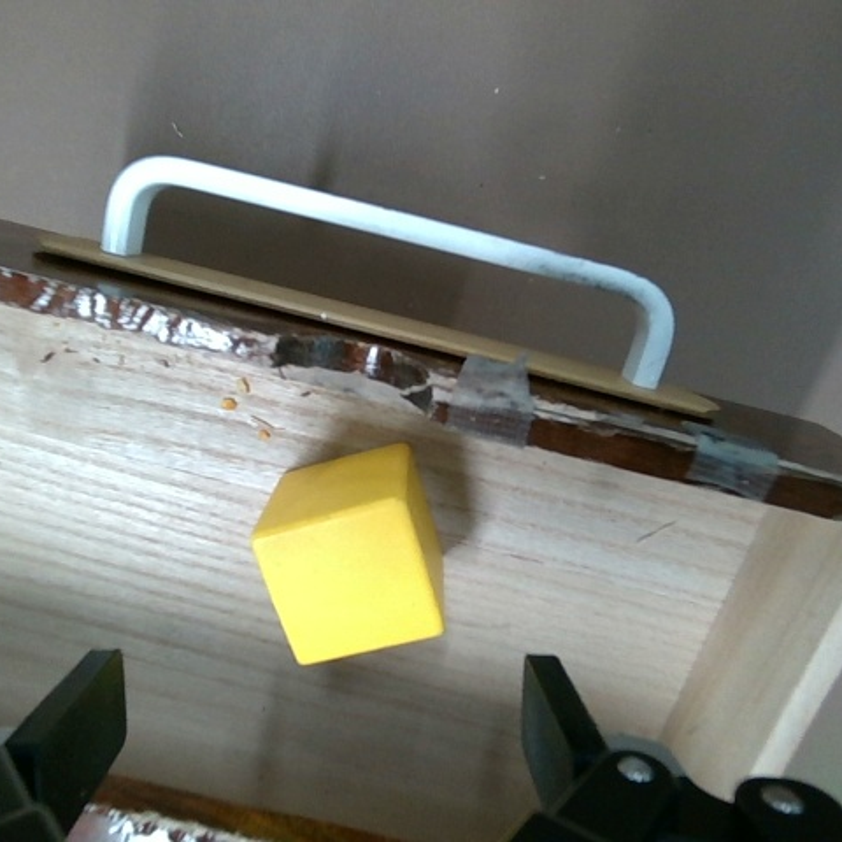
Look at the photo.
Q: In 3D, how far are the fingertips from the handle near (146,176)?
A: Approx. 14.2 cm
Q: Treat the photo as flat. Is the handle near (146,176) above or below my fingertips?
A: Above
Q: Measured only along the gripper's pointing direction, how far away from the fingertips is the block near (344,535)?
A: Approx. 4.0 cm
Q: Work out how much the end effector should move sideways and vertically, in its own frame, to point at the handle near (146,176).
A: 5.3 cm to the left and 12.6 cm up
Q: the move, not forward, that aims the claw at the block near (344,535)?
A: 0.2 cm to the right and 2.2 cm up
